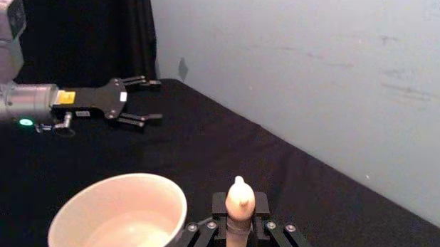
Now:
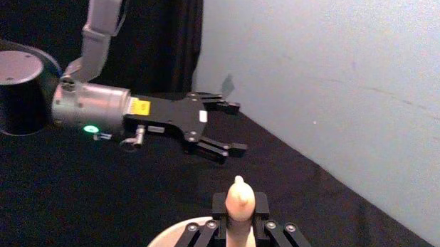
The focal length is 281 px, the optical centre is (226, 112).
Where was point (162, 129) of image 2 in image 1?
[88, 113]
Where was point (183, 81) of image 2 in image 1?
[145, 69]
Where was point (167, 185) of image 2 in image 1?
[115, 160]
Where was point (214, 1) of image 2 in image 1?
out of view
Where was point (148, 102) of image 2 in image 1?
[73, 92]
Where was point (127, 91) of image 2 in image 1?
[51, 86]
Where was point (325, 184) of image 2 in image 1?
[259, 139]
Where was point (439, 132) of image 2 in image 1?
[331, 77]
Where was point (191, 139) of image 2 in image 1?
[111, 116]
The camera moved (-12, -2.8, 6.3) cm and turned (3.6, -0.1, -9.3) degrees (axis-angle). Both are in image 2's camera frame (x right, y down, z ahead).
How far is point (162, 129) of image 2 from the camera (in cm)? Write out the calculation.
In image 1: (88, 113)
Lens distortion: small
Corrected for the turn = (88, 113) rotated by (-3.6, 0.1, 9.3) degrees = (89, 108)
Shift in x = 89 - 162 = -73 px
Pixels from centre = 89 - 226 = -137 px
Depth = (focal length * move right - pixels from centre * move ahead) / shift = (281 * (-12) - (-137) * 6.3) / (-73) = (-3372 - (-863.1)) / (-73) = -2508.9 / (-73) = 34.4 cm
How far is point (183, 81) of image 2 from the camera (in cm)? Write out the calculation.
In image 1: (145, 69)
Lens distortion: small
Corrected for the turn = (145, 69) rotated by (-3.6, 0.1, 9.3) degrees = (153, 75)
Shift in x = 153 - 183 = -30 px
Pixels from centre = 153 - 226 = -73 px
Depth = (focal length * move right - pixels from centre * move ahead) / shift = (281 * (-12) - (-73) * 6.3) / (-30) = (-3372 - (-459.9)) / (-30) = -2912.1 / (-30) = 97.1 cm
